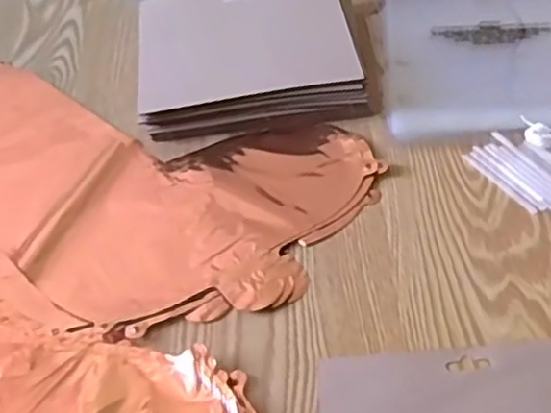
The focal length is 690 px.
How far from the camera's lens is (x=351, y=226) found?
0.530 meters

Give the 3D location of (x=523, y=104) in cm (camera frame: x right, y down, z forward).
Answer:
(21.9, -9.0, 58.7)

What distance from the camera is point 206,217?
553mm

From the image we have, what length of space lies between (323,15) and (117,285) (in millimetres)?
333

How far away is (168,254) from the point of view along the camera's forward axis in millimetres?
534

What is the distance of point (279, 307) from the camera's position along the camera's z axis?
49.3 centimetres

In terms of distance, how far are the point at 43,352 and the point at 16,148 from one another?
23.0 centimetres

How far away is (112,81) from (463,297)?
40.8 centimetres

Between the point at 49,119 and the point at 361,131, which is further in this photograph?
the point at 49,119

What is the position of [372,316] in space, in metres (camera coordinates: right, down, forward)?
(0.068, 0.076, 0.477)

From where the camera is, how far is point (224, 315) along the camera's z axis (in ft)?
1.627

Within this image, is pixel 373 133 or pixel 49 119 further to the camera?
pixel 49 119

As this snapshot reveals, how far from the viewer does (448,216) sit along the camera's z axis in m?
0.525

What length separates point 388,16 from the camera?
2.296 ft

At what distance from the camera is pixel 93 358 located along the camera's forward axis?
486 mm

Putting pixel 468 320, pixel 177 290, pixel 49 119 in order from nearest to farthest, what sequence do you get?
pixel 468 320 → pixel 177 290 → pixel 49 119

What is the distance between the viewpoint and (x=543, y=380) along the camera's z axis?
0.427 meters

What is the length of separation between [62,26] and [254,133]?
288mm

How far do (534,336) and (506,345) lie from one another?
0.020 meters

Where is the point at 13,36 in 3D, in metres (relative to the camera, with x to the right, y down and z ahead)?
(-0.274, -0.181, 0.761)

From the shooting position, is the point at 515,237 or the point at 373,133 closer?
the point at 515,237

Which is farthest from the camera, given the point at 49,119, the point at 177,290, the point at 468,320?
the point at 49,119

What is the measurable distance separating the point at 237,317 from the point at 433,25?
0.367m
